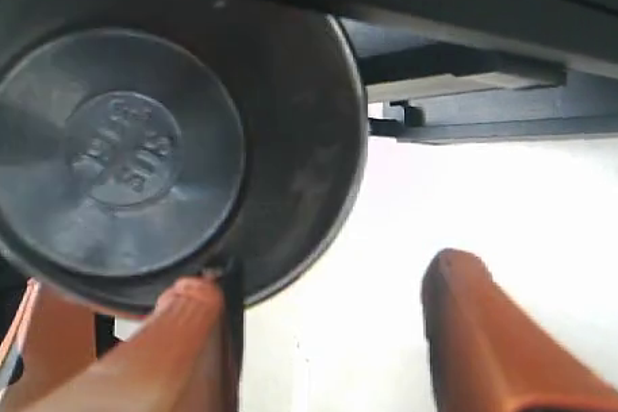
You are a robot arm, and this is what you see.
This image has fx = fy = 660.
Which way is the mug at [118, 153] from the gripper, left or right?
left
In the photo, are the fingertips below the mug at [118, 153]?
yes
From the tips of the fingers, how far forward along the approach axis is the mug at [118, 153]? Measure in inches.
1.2 inches
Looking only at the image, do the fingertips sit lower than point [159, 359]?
no
